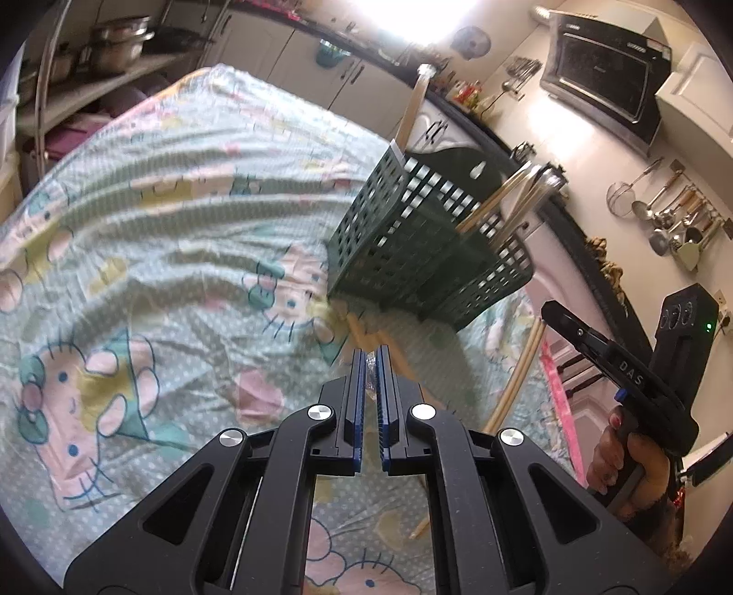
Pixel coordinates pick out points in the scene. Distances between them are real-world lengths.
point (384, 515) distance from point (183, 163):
0.35 m
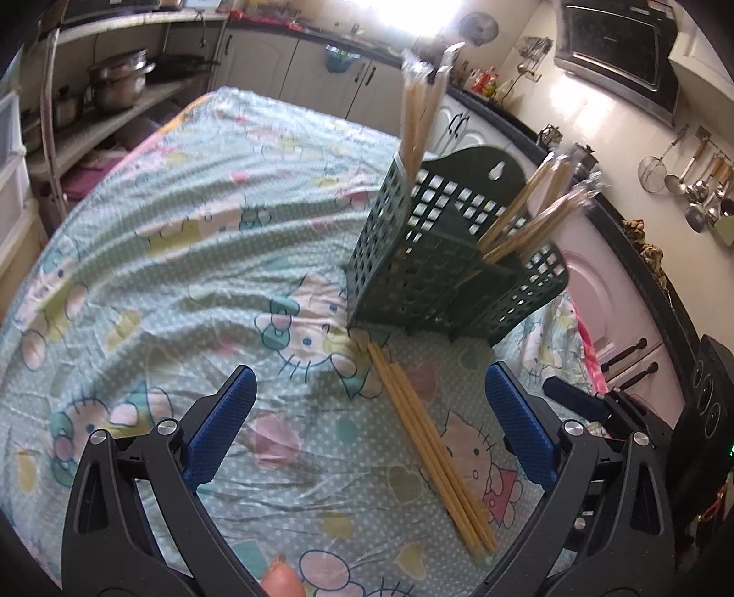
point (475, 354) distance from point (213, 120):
0.51 m
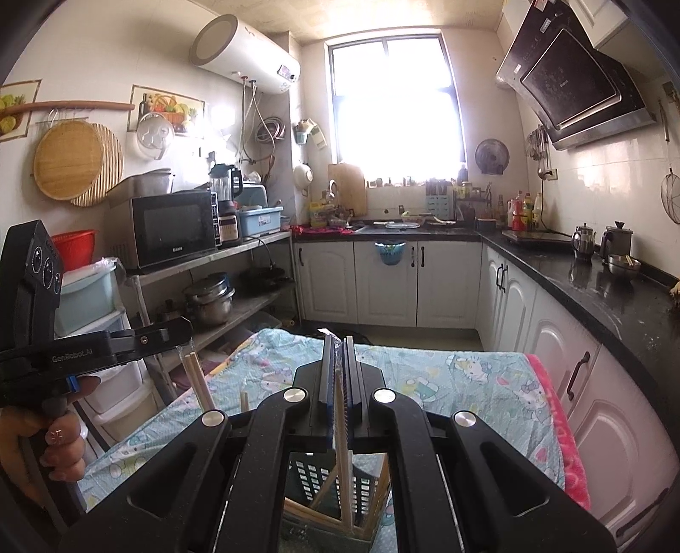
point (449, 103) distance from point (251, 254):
2.09 m
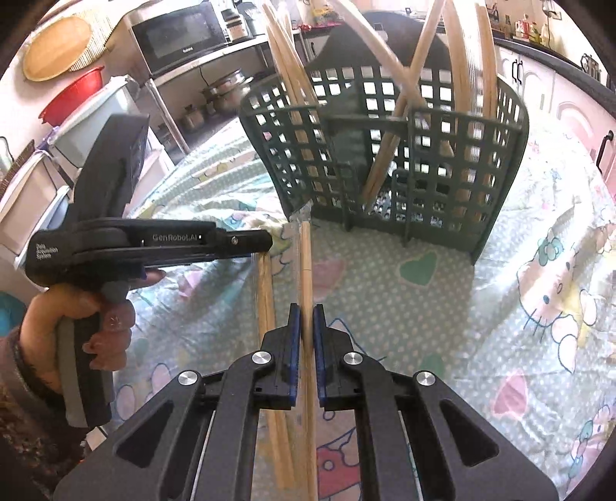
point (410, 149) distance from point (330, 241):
0.10 m
